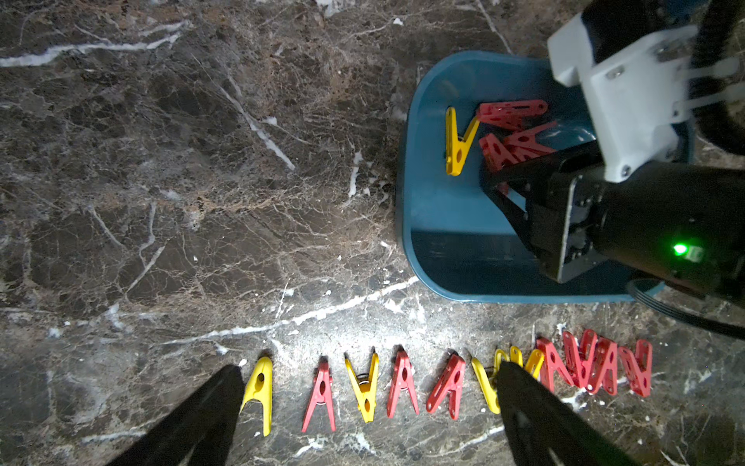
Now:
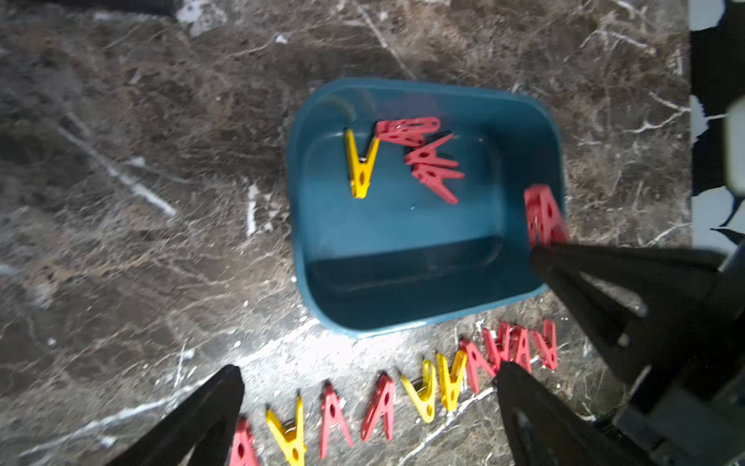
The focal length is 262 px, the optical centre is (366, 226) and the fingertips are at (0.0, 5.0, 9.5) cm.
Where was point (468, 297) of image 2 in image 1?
[550, 285]
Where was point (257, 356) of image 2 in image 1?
[343, 307]
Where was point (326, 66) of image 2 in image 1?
[435, 47]
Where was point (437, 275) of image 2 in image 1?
[514, 264]
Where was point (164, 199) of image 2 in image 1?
[287, 155]
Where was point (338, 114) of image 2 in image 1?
[448, 90]
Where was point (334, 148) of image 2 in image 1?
[435, 124]
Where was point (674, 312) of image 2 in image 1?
out of view
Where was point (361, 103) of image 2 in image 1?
[469, 82]
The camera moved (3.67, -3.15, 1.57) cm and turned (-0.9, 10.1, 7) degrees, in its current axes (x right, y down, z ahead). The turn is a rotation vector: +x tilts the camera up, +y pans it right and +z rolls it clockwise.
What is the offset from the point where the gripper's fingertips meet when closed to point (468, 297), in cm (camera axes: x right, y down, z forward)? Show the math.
Match in image 1: (550, 285)
Lens distortion: small
With the camera's turn undone = (550, 285) rotated by (0.9, -10.1, -7) degrees = (493, 257)
Shift in y = 257 − 297 = -40 px
Pixels from centre = 257 − 226 = 31 px
Depth = (focal length × move down − pixels from centre × move ahead) ÷ shift = (262 × (-3.15) − 31 × 1.57) ÷ (-40) = (-825.3 − 48.67) ÷ (-40) = -873.97 ÷ (-40) = 21.8 cm
Right of the camera ≈ 8.6 cm
Down from the camera ≈ 5.6 cm
Offset = (right, down, depth) − fingertips = (8.6, 5.6, 21.8) − (0.0, 5.0, 9.5) = (8.6, 0.6, 12.3) cm
Between the fingers? no
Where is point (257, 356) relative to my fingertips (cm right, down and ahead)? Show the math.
Match in image 1: (343, 307)
Lens distortion: small
With the camera's turn undone = (343, 307) rotated by (0.9, -10.1, -7) degrees = (306, 310)
Shift in x = 306 − 257 = 49 px
Pixels from centre = 306 − 366 = -60 px
Depth = (focal length × move right − pixels from centre × move ahead) ÷ shift = (262 × 3.67 − (-60) × 1.57) ÷ 49 = (961.54 − (-94.2)) ÷ 49 = 1055.74 ÷ 49 = 21.5 cm
Right of the camera ≈ -9.0 cm
Down from the camera ≈ 10.0 cm
Offset = (right, down, depth) − fingertips = (-9.0, 10.0, 21.5) − (0.0, 5.0, 9.5) = (-9.0, 5.0, 12.0) cm
Between the fingers? no
